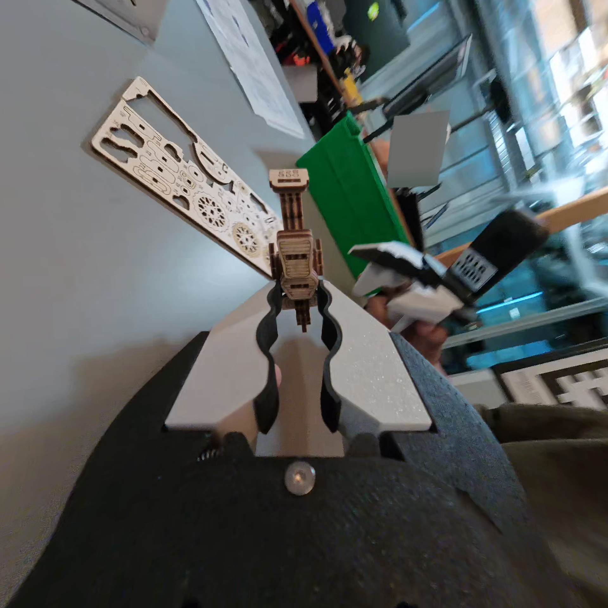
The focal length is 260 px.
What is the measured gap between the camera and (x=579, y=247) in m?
3.145

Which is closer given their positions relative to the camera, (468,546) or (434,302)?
(468,546)

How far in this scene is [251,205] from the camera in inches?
9.74

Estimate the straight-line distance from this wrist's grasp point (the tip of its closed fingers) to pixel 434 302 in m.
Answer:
0.107

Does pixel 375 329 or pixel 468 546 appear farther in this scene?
pixel 375 329

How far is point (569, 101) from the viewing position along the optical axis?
10.153ft

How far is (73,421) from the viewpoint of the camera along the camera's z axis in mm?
92

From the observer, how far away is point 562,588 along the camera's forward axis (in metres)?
0.041

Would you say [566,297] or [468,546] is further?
[566,297]

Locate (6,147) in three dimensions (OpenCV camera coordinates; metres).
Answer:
(-0.121, -0.064, 0.104)

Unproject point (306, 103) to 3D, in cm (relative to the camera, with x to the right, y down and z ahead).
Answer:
(2.4, -236.4, 300.6)

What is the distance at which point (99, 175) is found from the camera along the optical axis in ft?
0.435

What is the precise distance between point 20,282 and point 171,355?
0.203ft

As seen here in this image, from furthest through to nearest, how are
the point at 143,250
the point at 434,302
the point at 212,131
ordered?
the point at 212,131 → the point at 434,302 → the point at 143,250

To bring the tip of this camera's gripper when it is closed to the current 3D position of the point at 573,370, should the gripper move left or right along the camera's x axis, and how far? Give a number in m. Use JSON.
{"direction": "right", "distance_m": 0.675}

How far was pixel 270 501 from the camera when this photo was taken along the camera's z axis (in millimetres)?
47

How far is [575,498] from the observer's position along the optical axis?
24.7cm

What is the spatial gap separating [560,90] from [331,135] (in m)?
4.694

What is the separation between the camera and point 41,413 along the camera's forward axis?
86mm

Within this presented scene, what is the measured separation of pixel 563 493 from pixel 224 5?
0.758 m

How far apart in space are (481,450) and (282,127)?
0.492 m

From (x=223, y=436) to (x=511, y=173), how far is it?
6846mm

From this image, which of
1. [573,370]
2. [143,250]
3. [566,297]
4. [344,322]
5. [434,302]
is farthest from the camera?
[566,297]

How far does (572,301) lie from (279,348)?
540.4 centimetres

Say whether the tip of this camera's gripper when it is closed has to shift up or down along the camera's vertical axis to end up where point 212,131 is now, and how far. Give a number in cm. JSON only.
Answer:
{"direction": "up", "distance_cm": 14.8}

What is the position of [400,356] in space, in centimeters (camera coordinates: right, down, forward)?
(3.2, 1.7, 8.4)

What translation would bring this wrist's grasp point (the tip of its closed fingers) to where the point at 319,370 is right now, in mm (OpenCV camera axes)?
(16, 81, 100)
